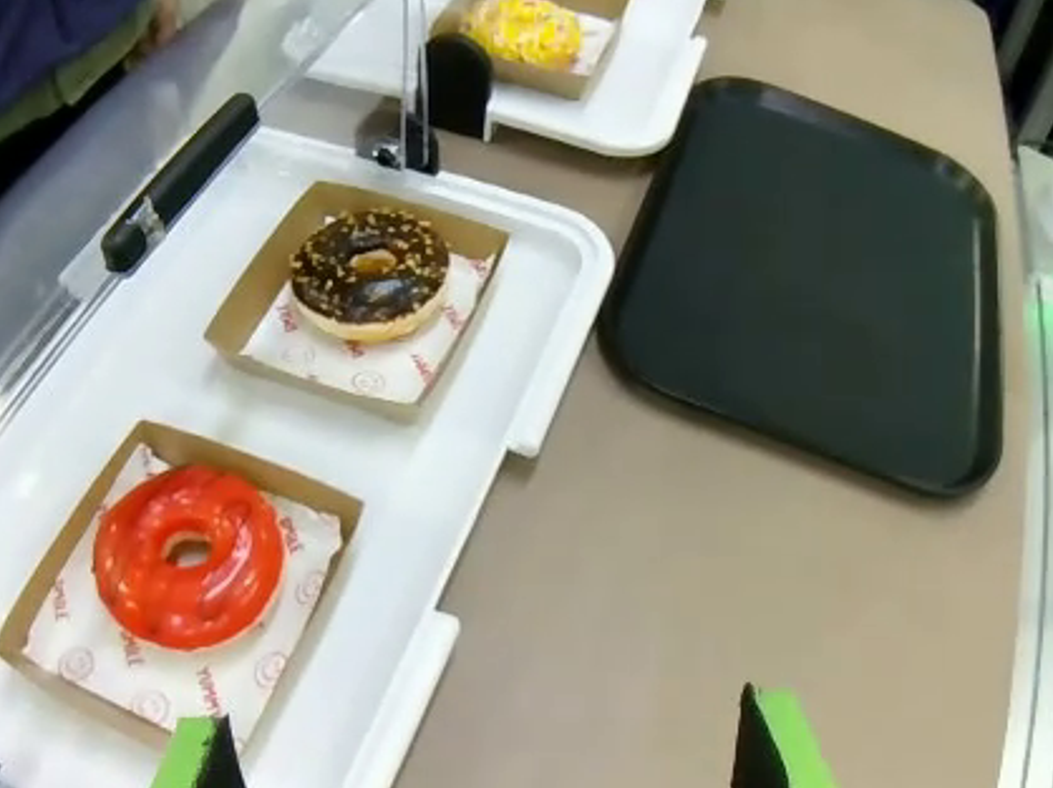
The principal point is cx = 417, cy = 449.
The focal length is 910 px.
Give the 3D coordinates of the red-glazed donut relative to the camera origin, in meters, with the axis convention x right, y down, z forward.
-0.112, 0.071, 0.399
